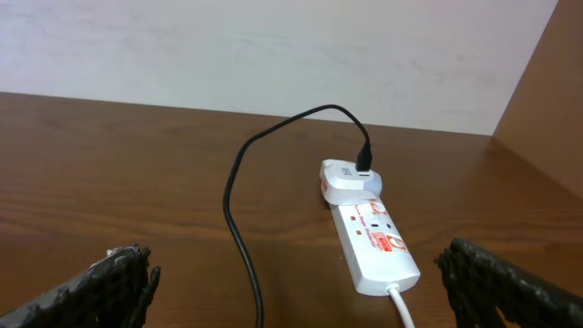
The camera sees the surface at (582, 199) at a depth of 0.484 m.
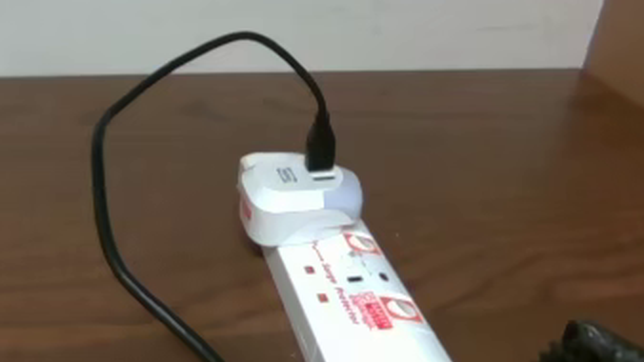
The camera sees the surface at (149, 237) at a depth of 0.383 m.
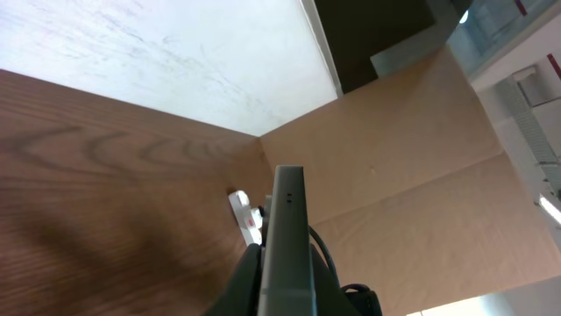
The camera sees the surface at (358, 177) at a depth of 1.049 m.
